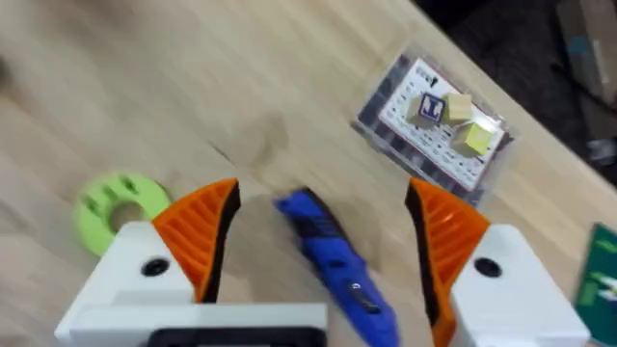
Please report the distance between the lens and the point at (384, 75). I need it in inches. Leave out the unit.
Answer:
16.3
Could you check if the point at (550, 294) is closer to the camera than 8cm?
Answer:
No.
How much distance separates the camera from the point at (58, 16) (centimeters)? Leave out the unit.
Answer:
36.6
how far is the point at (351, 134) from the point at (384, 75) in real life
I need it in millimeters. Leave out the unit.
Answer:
79
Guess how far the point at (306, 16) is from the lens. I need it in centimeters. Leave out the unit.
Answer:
42.9
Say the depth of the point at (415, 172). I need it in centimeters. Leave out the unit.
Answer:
41.9
